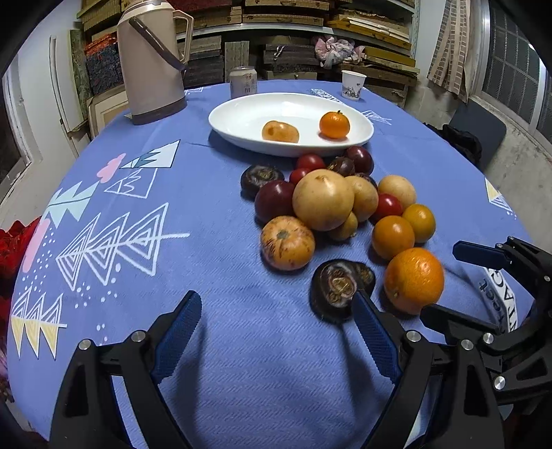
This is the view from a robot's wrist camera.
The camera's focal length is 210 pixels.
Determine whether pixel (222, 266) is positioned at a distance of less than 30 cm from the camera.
Yes

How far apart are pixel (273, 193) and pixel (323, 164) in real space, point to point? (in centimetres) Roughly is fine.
A straight line from pixel (273, 193) to pixel (323, 164) would be 9 cm long.

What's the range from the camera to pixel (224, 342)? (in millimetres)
From where the picture was taken, pixel (224, 342) is about 123 mm away.

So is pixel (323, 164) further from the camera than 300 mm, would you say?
No

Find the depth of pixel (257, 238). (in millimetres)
The distance from the camera to pixel (257, 238) is 178 mm.

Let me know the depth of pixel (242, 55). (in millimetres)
Seen from the camera, pixel (242, 55) lies at a depth of 1014 mm.

